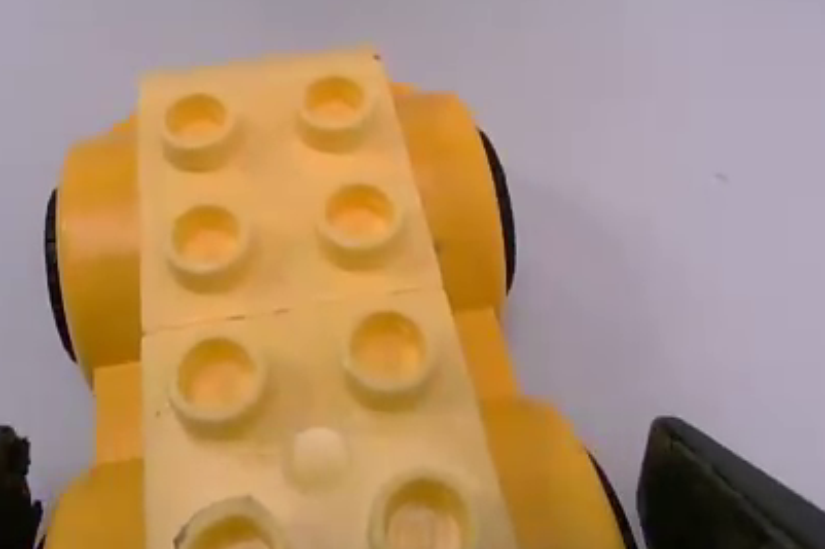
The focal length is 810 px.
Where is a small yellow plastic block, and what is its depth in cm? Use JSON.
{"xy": [324, 515], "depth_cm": 6.9}
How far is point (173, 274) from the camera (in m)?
0.085
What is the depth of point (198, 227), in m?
0.088
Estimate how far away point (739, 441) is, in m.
0.113
